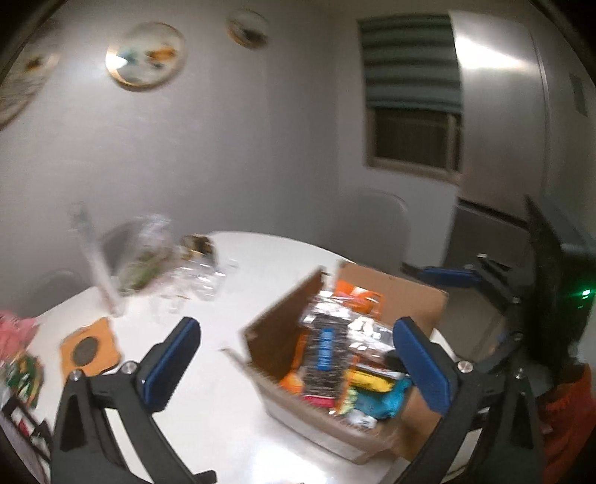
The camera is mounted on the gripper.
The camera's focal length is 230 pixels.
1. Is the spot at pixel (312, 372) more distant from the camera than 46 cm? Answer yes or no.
no
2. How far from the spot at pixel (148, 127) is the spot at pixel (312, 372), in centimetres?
Approximately 118.8 cm.
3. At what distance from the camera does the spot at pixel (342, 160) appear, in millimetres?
Looks like 1911 mm.
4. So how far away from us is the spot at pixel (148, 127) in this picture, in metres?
0.805 m from the camera.
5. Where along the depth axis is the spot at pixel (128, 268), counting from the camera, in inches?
Close to 18.1 in.
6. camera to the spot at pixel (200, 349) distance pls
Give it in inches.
Depth: 14.6 in.
